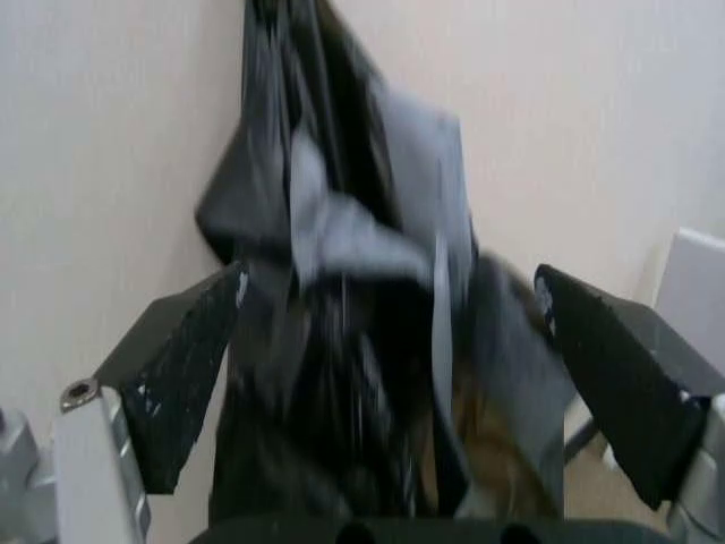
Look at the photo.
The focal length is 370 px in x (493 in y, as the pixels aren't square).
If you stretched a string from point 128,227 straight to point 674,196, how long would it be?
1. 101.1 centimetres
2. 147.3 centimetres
1
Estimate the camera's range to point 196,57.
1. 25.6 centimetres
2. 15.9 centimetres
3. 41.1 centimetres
1
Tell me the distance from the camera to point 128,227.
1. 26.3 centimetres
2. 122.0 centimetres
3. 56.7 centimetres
1
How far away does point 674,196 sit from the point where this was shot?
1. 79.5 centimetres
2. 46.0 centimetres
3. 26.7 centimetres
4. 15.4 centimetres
1
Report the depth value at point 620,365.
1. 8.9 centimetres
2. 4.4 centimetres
1
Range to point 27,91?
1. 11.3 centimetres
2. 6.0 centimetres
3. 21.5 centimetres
3
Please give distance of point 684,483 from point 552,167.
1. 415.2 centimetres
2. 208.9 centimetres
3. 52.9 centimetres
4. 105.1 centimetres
3
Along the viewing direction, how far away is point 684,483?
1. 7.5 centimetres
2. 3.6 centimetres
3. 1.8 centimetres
1
